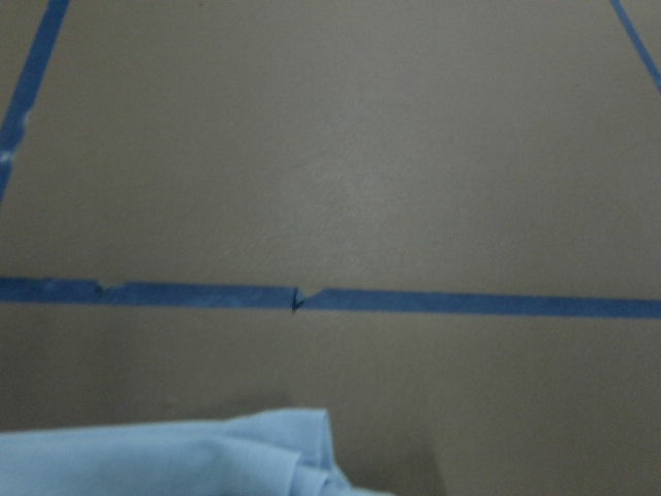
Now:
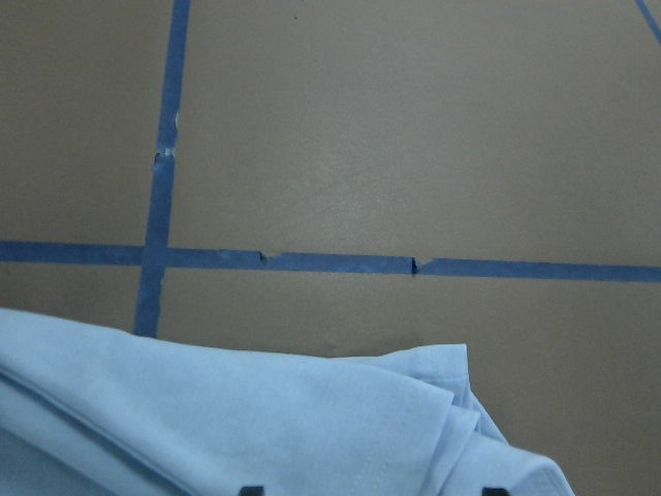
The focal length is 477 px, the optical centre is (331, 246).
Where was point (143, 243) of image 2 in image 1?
out of view
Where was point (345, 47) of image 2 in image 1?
[254, 38]
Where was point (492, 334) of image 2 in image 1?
[384, 385]
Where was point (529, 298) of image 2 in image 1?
[439, 338]
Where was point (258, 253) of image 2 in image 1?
[94, 284]
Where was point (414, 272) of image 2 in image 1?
[296, 306]
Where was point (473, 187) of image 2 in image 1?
[387, 202]
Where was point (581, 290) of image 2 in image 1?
[508, 328]
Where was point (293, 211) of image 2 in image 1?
[153, 230]
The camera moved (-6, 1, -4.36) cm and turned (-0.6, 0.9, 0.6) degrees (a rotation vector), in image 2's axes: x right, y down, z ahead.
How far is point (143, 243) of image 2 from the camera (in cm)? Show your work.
Match in image 1: out of view, so can't triangulate
Depth ~ 21.9 cm
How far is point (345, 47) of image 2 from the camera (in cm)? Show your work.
Match in image 1: (254, 38)
Lens distortion: small
With the camera's turn undone = (254, 38) rotated by (0.6, -0.9, -0.6) degrees = (244, 32)
Parallax in x = 244 - 345 = -101 px
Pixels from centre = 244 - 331 = -87 px
Depth = (focal length * move right - pixels from centre * move ahead) / parallax = (477 * (-6) - (-87) * (-4.36)) / (-101) = (-2862 - 379.32) / (-101) = -3241.32 / (-101) = 32.1 cm
